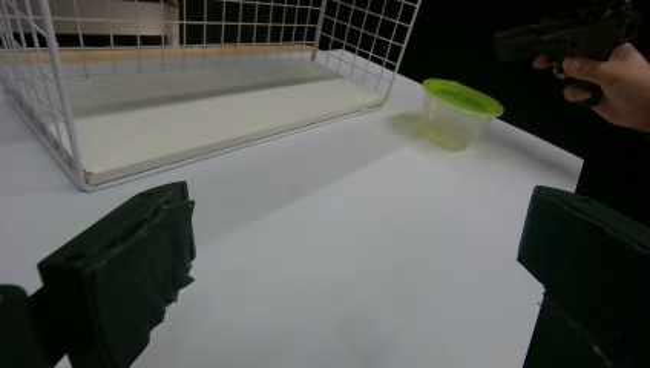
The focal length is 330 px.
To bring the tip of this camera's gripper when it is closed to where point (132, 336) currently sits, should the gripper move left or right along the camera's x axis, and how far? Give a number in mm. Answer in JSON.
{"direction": "left", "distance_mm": 48}

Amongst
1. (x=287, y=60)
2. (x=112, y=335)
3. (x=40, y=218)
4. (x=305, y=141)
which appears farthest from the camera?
(x=287, y=60)

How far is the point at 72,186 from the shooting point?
0.747 feet

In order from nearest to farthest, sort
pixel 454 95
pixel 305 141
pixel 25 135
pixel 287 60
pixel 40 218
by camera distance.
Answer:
pixel 40 218 < pixel 25 135 < pixel 305 141 < pixel 454 95 < pixel 287 60

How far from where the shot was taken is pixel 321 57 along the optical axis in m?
0.63

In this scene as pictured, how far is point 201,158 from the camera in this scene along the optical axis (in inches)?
11.21

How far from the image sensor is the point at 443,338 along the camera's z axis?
0.20 metres

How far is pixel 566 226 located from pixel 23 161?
31.4 centimetres

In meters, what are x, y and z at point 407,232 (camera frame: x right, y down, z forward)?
(0.067, 0.039, 0.273)

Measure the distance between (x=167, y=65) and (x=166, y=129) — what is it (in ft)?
0.58

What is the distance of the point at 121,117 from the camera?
0.28 metres

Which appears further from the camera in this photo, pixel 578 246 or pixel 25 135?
pixel 25 135

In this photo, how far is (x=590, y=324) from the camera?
0.222ft

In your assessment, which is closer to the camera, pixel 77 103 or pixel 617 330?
pixel 617 330

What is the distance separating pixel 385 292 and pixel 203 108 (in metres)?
0.25

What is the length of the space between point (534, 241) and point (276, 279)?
0.509 feet

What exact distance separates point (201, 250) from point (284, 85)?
28.6cm

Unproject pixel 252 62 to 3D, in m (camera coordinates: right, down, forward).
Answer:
(-0.105, -0.176, 0.477)

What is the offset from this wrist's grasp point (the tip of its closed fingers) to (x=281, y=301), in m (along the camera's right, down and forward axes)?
(-0.035, 0.061, 0.081)

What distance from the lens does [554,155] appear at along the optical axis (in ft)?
1.66

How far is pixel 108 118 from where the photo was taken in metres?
0.28

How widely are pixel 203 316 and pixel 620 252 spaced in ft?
0.57

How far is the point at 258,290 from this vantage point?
0.20 m

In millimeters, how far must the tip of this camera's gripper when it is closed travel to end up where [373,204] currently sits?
183

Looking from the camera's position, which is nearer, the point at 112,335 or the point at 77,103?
the point at 112,335

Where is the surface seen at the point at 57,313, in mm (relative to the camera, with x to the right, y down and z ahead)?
(-45, 22, 56)

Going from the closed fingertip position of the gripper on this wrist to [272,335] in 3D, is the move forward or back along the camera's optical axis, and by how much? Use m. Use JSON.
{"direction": "forward", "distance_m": 0.063}
